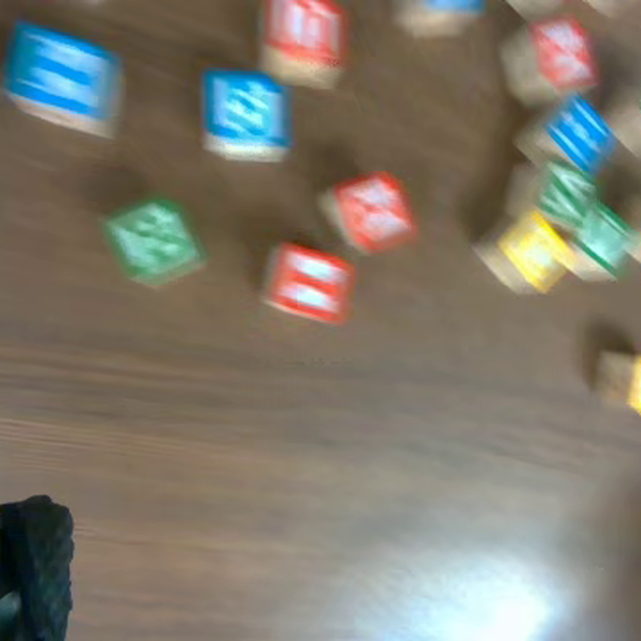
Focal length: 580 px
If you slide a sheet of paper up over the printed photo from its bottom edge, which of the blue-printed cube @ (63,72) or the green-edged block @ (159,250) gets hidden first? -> The green-edged block
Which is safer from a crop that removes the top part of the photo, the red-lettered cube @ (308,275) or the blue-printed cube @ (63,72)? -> The red-lettered cube
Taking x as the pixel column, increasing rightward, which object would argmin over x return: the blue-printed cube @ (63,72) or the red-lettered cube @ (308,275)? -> The blue-printed cube
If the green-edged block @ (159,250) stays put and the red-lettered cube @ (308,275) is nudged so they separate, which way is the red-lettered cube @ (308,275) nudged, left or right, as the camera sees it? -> Right
